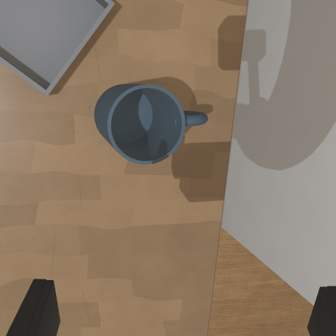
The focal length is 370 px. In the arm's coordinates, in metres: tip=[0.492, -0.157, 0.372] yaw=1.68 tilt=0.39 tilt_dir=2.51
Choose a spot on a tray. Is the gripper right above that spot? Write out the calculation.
Tray: at (29, 33)
Going straight down, the gripper lands at: (92, 150)
Error right in the image ≈ -0.060 m
Error up in the image ≈ 0.119 m
Image right, in the arm's axes = (cos(yaw), sin(yaw)) = (cos(1.68), sin(1.68)) = (-0.109, 0.994)
Image up, in the arm's axes = (-sin(yaw), cos(yaw)) = (-0.994, -0.109)
Move = error right × image right + error up × image up = -0.060 × (-0.109, 0.994) + 0.119 × (-0.994, -0.109) = (-0.112, -0.073) m
New position = tip + move = (0.492, -0.157) + (-0.112, -0.073) = (0.380, -0.230) m
Distance to move = √((-0.112)² + (-0.073)²) = 0.134 m
Lined up (within 0.02 m)? 0.134 ≥ 0.02, so no
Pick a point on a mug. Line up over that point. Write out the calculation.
Mug: at (143, 121)
Going straight down, the gripper lands at: (92, 150)
Error right in the image ≈ 0.056 m
Error up in the image ≈ 0.032 m
Image right, in the arm's axes = (cos(yaw), sin(yaw)) = (cos(1.68), sin(1.68)) = (-0.109, 0.994)
Image up, in the arm's axes = (-sin(yaw), cos(yaw)) = (-0.994, -0.109)
Move = error right × image right + error up × image up = 0.056 × (-0.109, 0.994) + 0.032 × (-0.994, -0.109) = (-0.038, 0.052) m
New position = tip + move = (0.492, -0.157) + (-0.038, 0.052) = (0.454, -0.105) m
Distance to move = √((-0.038)² + 0.052²) = 0.064 m
Already lined up (within 0.02 m)? 0.064 ≥ 0.02, so no
